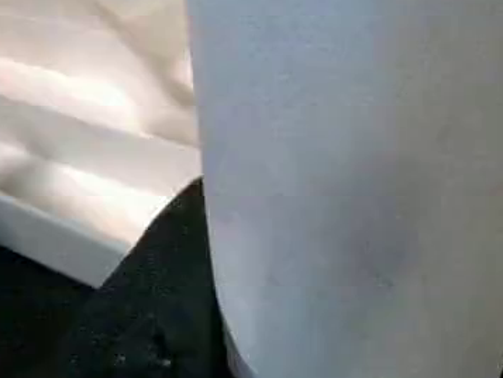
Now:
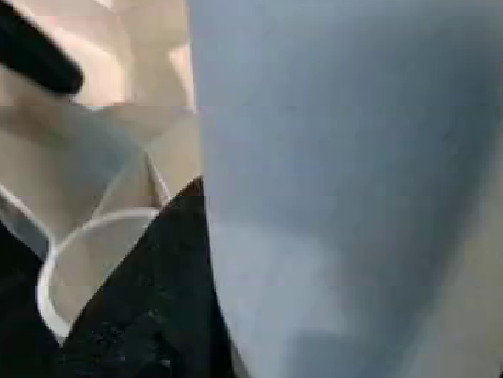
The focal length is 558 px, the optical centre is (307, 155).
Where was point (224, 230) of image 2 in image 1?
moved
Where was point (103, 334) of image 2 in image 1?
on the gripper
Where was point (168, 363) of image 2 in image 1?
on the gripper
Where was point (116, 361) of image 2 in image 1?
on the gripper
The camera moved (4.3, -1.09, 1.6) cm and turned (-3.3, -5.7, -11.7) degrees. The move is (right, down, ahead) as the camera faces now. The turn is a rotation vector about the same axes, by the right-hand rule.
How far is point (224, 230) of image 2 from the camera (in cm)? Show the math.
Same point in image 1: it moved, so can't triangulate
Estimated depth ≈ 6.5 cm
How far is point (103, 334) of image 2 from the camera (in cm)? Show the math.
Same point in image 1: it moves with the camera, so can't triangulate
Estimated depth ≈ 6.2 cm
